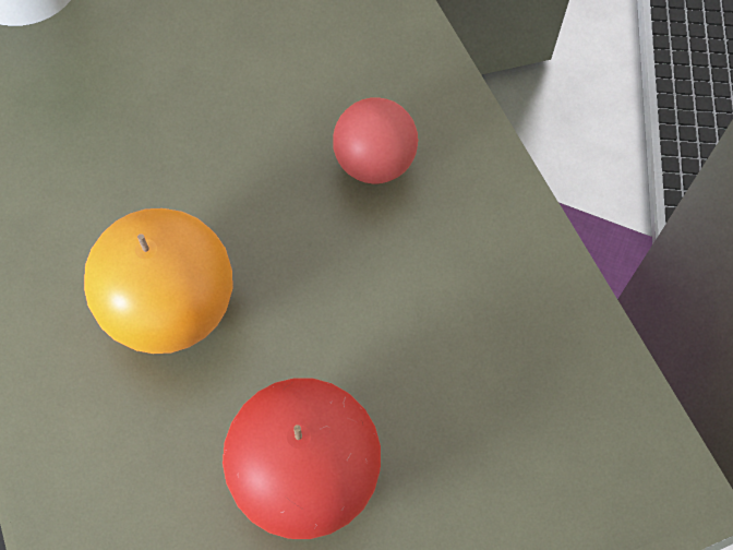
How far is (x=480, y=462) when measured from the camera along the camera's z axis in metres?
0.372

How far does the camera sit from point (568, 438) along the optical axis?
0.378 m

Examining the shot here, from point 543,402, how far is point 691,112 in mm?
609

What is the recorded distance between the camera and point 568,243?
419 millimetres

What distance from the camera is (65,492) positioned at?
36.3 centimetres

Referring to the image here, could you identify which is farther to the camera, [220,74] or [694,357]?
[694,357]

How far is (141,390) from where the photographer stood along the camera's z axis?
1.257 feet

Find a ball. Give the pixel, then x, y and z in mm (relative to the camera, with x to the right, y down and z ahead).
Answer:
(375, 140), at (4, -60, 399)

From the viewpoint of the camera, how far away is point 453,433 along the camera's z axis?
37.7 cm

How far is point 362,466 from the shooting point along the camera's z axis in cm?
32.4

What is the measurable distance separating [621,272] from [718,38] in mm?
297

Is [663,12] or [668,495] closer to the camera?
[668,495]

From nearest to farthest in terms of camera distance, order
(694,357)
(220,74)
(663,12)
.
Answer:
1. (220,74)
2. (694,357)
3. (663,12)

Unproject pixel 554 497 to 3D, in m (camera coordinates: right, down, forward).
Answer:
(0.077, 0.090, 0.367)

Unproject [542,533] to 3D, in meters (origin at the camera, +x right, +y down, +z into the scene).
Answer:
(0.070, 0.103, 0.360)

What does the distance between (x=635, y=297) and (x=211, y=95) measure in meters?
0.395

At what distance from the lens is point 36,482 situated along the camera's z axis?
14.35 inches

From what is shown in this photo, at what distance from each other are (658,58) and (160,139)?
0.650 m
